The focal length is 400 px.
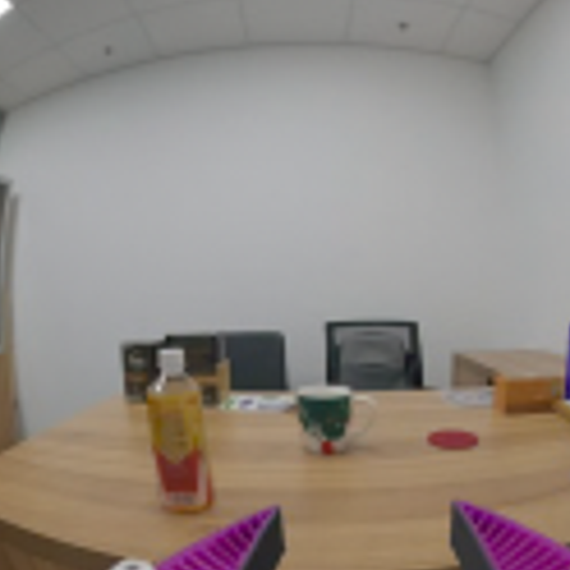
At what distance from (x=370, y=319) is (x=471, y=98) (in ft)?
4.97

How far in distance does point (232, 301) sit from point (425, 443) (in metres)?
1.58

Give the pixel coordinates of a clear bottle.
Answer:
[176, 443]

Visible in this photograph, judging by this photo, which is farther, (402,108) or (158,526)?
(402,108)

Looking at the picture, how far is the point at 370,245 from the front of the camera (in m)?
2.06

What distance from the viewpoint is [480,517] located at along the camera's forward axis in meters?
0.10

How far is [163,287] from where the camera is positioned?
2102 mm

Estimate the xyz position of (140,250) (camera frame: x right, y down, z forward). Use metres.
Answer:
(-0.806, -0.211, 2.118)

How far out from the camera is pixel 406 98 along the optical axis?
2089 mm

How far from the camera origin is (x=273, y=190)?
6.871 feet

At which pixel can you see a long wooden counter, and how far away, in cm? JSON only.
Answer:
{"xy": [360, 484], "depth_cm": 45.6}

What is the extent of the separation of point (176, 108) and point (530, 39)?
77.50 inches

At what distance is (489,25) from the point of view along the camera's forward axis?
5.556 feet

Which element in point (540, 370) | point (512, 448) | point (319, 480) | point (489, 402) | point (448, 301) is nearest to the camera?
point (319, 480)

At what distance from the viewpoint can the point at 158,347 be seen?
92.0 centimetres

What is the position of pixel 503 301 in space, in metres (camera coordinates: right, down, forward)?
(1.205, 0.060, 2.008)

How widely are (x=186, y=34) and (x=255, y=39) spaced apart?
42.2 cm

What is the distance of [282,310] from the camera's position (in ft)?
6.77

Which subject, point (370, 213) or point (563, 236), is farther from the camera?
point (370, 213)

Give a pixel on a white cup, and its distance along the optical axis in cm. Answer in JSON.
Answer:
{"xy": [324, 420], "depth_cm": 56.9}
